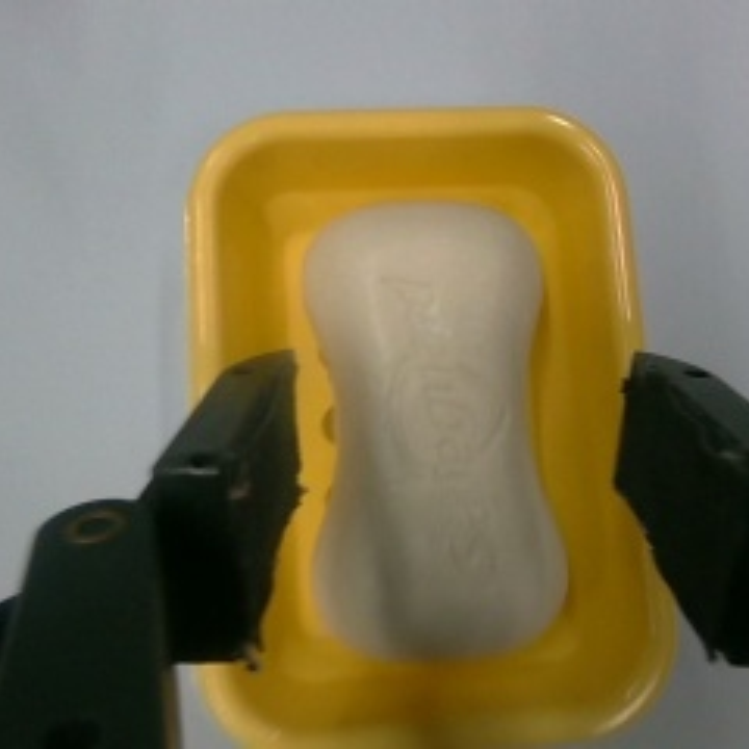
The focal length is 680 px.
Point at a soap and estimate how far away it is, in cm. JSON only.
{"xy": [441, 563], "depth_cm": 12.5}
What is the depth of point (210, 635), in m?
0.075
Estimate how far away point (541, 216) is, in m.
0.160
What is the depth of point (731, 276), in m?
0.182
